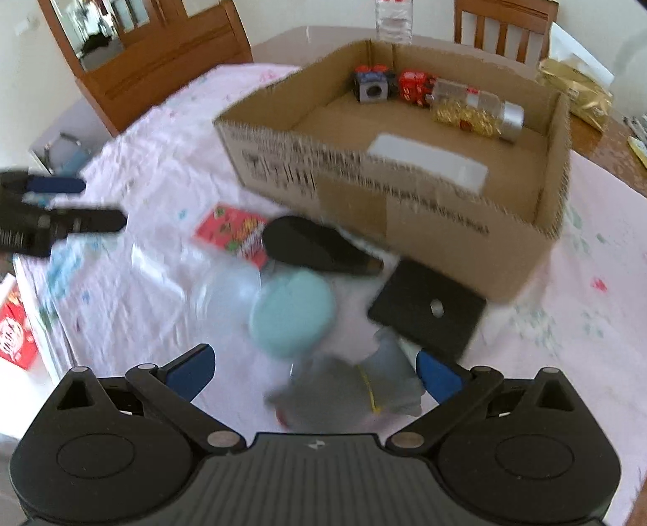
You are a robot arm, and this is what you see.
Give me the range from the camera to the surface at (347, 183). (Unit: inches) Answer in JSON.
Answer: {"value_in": 7.4}
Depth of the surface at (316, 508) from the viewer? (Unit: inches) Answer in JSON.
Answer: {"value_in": 1.5}
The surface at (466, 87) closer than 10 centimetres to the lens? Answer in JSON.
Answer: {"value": false}
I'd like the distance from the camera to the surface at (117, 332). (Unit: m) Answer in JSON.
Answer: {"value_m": 0.213}
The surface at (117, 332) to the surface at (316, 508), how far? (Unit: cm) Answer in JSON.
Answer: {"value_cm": 24.5}
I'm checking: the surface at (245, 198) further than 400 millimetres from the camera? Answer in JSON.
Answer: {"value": false}
